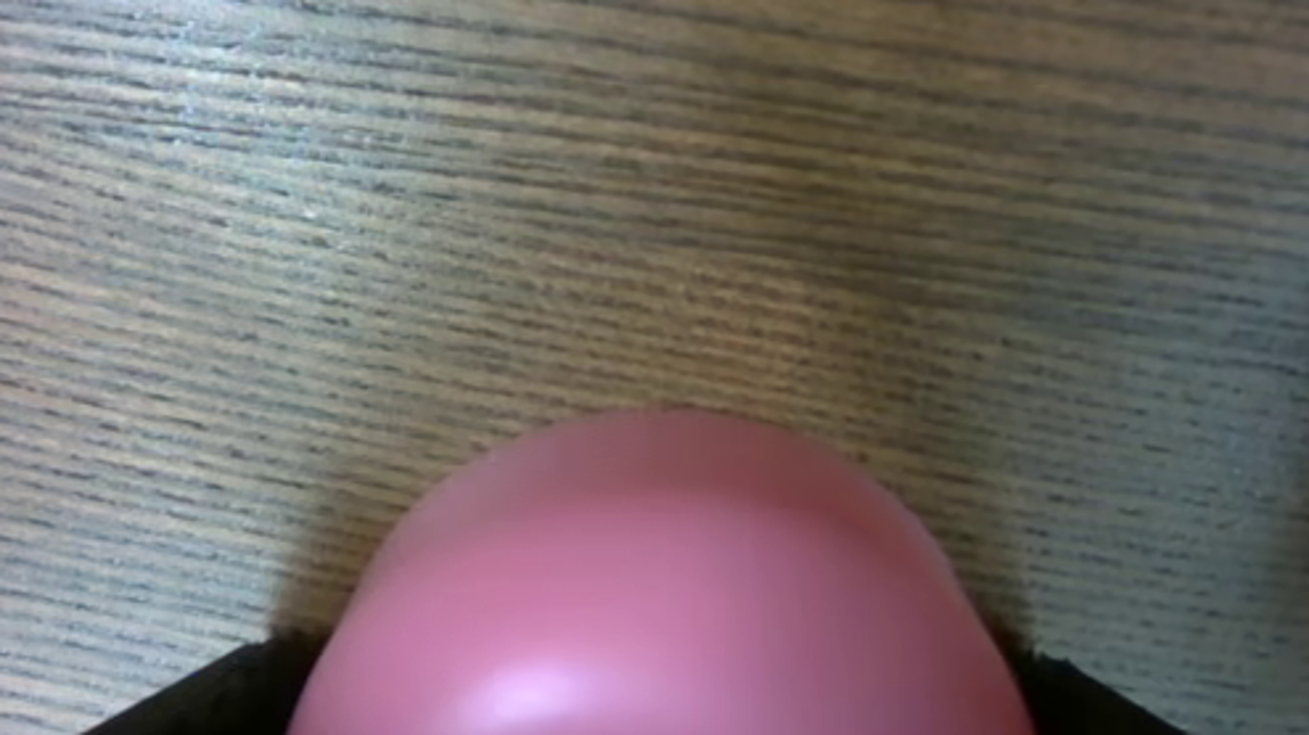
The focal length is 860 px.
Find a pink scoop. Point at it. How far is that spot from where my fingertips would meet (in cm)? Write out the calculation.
Where the fingertips would meet: at (657, 698), depth: about 9.5 cm
Pink scoop: at (659, 672), depth: about 6.6 cm
Forward = object depth - fingertip depth = 6.6 - 9.5 = -2.9 cm
Right of the fingertips: about 0.1 cm
Down from the fingertips: about -1.2 cm
Straight-line distance = sqrt(forward^2 + right^2 + down^2) = sqrt((-2.9)^2 + 0.1^2 + (-1.2)^2) = 3.1 cm
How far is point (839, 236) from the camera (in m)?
0.087
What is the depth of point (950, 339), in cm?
8.9
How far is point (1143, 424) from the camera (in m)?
0.092
